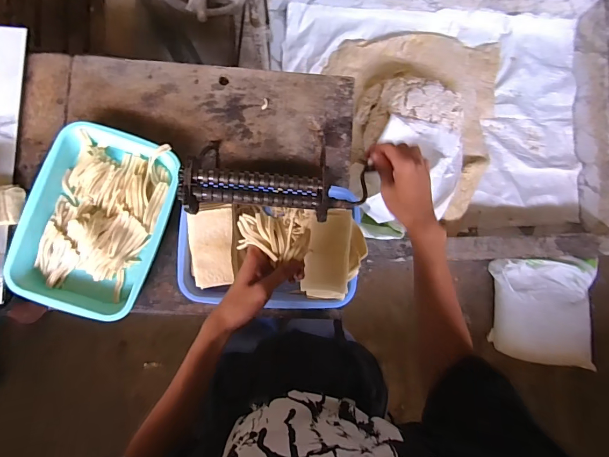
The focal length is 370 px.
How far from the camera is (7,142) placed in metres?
0.687

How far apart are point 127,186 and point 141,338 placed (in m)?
1.073

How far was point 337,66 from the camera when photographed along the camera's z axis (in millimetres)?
1573

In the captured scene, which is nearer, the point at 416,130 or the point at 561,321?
the point at 416,130

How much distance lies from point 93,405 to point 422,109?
5.841 ft

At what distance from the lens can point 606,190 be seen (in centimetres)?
148.8

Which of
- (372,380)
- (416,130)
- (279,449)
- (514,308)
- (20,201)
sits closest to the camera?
(279,449)

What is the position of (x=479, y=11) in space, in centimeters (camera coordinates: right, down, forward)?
(74.8, -92.7, 157.5)

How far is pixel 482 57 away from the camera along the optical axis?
5.489 ft

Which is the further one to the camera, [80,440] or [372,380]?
[80,440]

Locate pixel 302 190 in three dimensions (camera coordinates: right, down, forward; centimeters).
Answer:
(-0.2, -5.9, 58.3)

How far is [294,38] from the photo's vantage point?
5.253 ft

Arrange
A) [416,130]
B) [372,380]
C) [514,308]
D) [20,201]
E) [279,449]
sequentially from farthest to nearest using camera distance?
[514,308]
[416,130]
[20,201]
[372,380]
[279,449]

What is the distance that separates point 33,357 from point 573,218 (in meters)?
2.336

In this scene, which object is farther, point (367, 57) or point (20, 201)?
point (367, 57)

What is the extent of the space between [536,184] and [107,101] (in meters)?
1.675

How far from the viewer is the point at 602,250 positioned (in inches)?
56.35

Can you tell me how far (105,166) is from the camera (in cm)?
68.1

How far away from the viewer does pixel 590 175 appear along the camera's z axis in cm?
157.6

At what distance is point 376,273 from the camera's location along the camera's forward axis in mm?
1480

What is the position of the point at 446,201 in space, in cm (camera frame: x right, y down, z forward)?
(57.0, -10.5, 145.6)

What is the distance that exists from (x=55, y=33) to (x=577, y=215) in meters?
2.081

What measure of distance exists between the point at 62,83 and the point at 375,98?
1.093m
